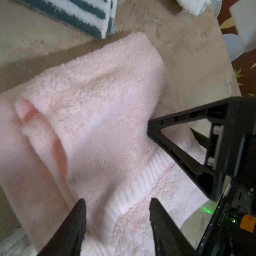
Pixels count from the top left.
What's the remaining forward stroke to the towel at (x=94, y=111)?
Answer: 0.035 metres
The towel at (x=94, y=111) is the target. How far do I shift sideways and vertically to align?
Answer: Left: 0.019 metres and up: 0.050 metres
